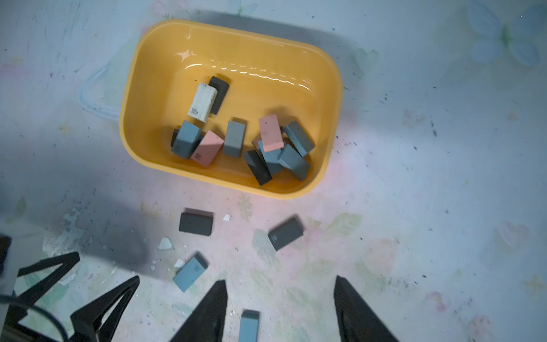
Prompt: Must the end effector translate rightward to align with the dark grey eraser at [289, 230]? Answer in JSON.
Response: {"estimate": true}

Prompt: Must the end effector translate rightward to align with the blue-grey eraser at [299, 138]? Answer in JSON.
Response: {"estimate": true}

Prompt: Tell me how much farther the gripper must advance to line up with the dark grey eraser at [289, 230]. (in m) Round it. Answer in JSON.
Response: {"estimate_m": 0.15}

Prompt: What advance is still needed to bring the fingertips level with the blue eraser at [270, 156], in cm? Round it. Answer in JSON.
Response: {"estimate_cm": 17}

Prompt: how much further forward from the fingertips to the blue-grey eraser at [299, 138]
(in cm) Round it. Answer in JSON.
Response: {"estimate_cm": 19}

